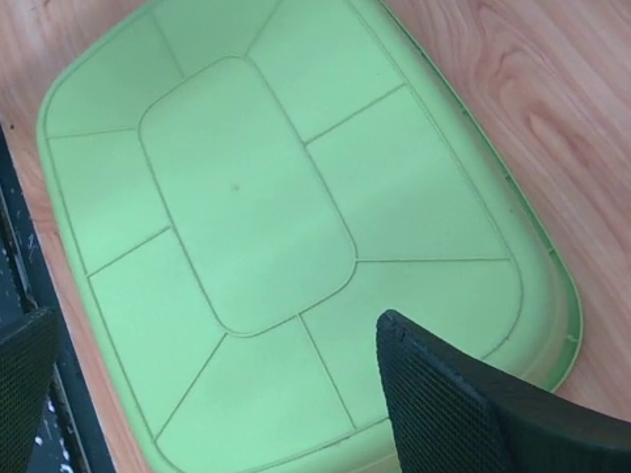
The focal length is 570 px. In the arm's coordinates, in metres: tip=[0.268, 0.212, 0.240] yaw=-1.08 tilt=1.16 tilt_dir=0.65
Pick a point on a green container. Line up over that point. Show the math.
Green container: at (287, 197)
Where the gripper would land: (327, 360)
Error right in the picture ≈ -0.018 m
Error up in the picture ≈ 0.088 m
Picture right, in the arm's axes = (cos(yaw), sin(yaw)) = (cos(-1.08), sin(-1.08)) = (0.471, -0.882)
Picture up, in the arm's axes = (-sin(yaw), cos(yaw)) = (0.882, 0.471)
Move = error right × picture right + error up × picture up = -0.018 × (0.471, -0.882) + 0.088 × (0.882, 0.471) = (0.069, 0.057) m
New position = tip + move = (0.268, 0.212) + (0.069, 0.057) = (0.337, 0.269) m
Length of the move = √(0.069² + 0.057²) = 0.089 m
Lined up to begin with (within 0.02 m)? 0.089 ≥ 0.02, so no
